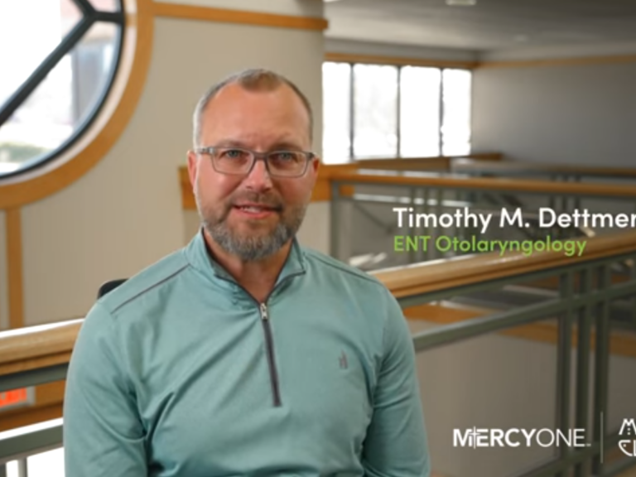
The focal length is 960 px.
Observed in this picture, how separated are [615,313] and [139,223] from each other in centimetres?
264

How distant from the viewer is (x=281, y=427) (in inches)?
54.0

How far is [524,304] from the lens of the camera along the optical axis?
10.6 ft

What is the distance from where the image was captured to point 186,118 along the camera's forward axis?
5.32 meters

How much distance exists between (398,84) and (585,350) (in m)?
9.69

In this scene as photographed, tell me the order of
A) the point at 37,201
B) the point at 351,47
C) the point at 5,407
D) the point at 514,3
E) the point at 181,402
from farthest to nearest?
the point at 351,47 > the point at 514,3 > the point at 37,201 > the point at 5,407 > the point at 181,402

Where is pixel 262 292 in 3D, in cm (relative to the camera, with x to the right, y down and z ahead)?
(-8, 8, 144)

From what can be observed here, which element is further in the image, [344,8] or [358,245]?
[344,8]

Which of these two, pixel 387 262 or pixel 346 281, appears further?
pixel 387 262

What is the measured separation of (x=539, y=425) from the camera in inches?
122

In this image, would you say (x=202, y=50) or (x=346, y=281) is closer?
(x=346, y=281)

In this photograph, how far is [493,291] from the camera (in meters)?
2.79

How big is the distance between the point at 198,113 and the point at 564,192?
3.68 metres

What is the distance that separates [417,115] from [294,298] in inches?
458

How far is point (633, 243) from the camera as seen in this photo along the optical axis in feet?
10.3

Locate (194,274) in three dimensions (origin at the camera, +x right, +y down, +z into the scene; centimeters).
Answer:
(-18, 5, 142)

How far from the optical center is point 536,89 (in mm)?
12803

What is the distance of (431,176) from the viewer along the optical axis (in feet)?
18.2

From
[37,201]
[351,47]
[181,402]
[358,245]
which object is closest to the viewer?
[181,402]

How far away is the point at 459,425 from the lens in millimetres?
2962

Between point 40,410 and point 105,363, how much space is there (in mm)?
1034

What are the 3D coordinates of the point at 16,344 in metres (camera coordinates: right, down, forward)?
(-0.46, 0.16, 1.50)

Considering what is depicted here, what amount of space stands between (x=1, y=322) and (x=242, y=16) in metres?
2.12
